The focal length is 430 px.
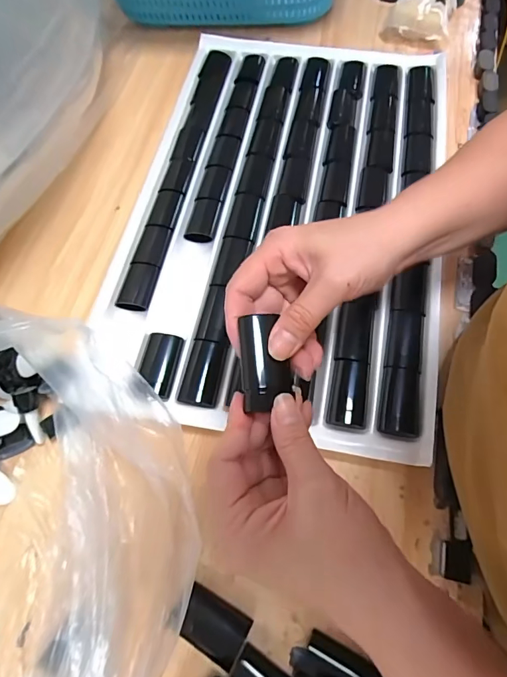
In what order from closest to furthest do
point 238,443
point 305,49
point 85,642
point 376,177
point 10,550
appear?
point 238,443 < point 85,642 < point 10,550 < point 376,177 < point 305,49

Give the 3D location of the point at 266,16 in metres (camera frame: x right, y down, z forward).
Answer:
(0.020, -0.459, 0.558)

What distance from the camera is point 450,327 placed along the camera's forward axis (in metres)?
0.409

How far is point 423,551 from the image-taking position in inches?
13.96

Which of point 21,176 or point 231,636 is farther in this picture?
point 21,176

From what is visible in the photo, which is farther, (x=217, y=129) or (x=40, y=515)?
(x=217, y=129)

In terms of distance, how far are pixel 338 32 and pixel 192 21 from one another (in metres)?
0.215

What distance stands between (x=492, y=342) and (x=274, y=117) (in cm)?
40.6

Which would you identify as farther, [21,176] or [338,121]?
[338,121]

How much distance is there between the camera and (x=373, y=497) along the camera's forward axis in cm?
36.9

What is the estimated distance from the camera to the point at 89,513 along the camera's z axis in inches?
14.39

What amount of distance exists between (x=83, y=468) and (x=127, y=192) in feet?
1.132

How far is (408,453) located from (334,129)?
14.65 inches

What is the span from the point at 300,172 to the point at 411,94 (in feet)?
0.611

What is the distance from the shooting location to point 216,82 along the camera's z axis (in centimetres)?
56.5

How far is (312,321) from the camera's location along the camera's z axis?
0.856 feet

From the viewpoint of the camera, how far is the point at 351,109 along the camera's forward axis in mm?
488

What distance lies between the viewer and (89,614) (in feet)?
1.110

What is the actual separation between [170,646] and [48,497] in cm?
15.6

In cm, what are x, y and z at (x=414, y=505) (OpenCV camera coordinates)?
(13.9, 13.8, 36.5)

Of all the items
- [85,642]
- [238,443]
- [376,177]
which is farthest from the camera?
[376,177]

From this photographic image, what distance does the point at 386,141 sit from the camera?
0.468 m

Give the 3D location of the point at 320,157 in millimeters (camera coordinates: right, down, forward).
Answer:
(80, -215, 471)
